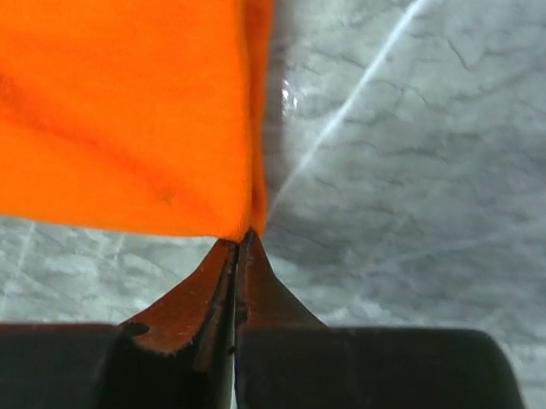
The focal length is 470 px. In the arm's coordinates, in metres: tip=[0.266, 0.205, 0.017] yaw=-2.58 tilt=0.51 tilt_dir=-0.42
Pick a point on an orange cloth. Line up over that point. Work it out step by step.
Orange cloth: at (66, 53)
Going straight down, the gripper lands at: (245, 234)
Offset right in the image ~ -0.051 m
Offset up in the image ~ 0.058 m
Image right, in the arm's axes = (cos(yaw), sin(yaw)) = (cos(-2.58), sin(-2.58)) = (-0.846, -0.533)
Image up, in the arm's axes = (-sin(yaw), cos(yaw)) = (0.533, -0.846)
Move = offset right * image right + offset up * image up = -0.051 * (-0.846, -0.533) + 0.058 * (0.533, -0.846) = (0.074, -0.022) m
Target = tip + move = (0.266, 0.205) + (0.074, -0.022) = (0.340, 0.183) m
Distance to move = sqrt(0.074**2 + (-0.022)**2) = 0.077 m
Lined up to begin with (within 0.02 m)? 0.077 >= 0.02, so no
